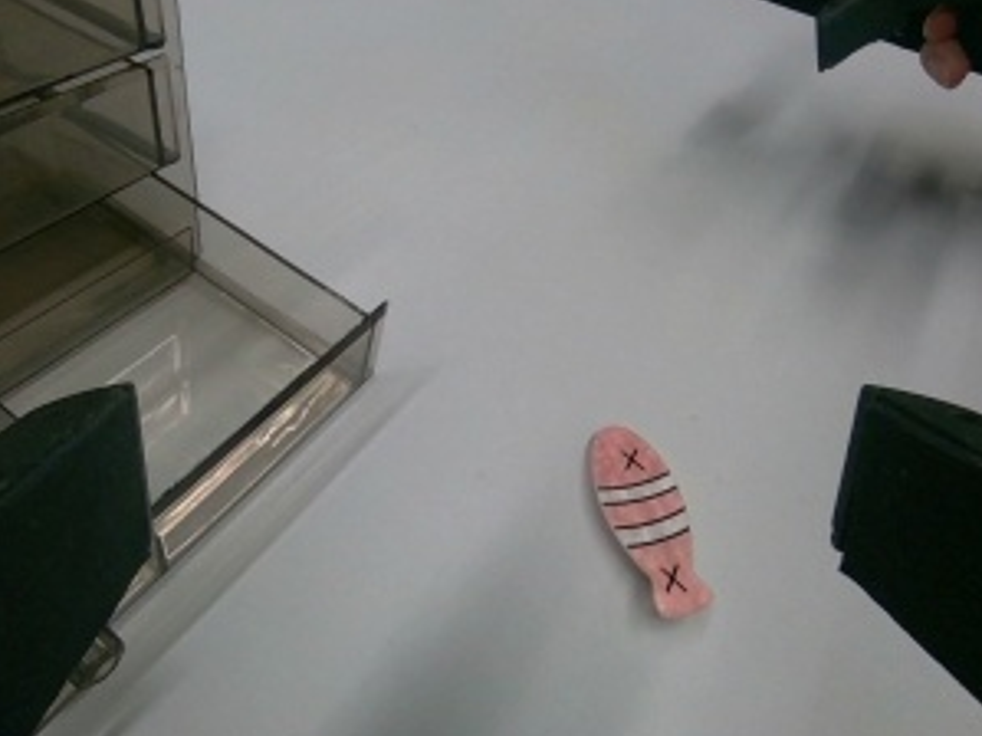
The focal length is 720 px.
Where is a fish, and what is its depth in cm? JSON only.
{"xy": [645, 517], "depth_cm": 18.4}
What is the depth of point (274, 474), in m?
0.183
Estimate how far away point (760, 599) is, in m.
0.182
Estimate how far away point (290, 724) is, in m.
0.146
